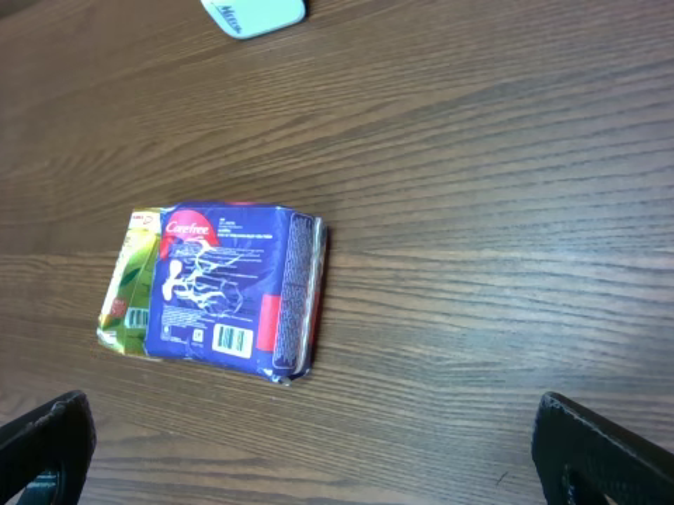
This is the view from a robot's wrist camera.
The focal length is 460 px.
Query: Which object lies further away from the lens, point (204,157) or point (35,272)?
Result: Point (35,272).
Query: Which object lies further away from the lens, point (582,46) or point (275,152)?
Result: Point (275,152).
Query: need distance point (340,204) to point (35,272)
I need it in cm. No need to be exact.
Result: Around 40cm.
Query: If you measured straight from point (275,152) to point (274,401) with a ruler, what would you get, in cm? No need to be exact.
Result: Around 21cm.
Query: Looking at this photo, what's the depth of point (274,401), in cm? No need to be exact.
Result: Around 36cm.
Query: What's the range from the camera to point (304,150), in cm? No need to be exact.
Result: Around 39cm.
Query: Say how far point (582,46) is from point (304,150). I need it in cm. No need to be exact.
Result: Around 21cm.
